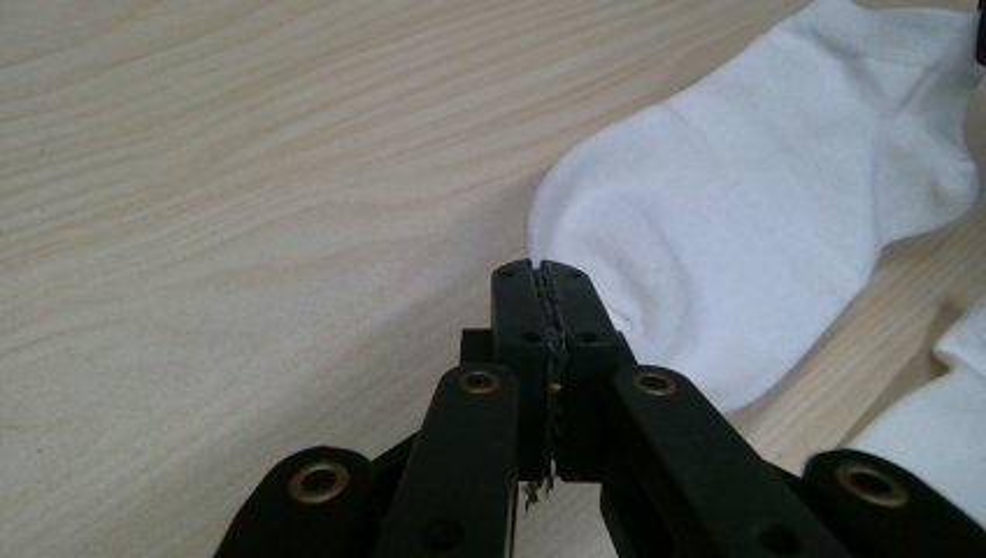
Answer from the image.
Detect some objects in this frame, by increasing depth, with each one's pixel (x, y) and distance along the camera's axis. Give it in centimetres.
- white sock: [722, 226]; 14.3 cm
- white sock: [938, 431]; 14.9 cm

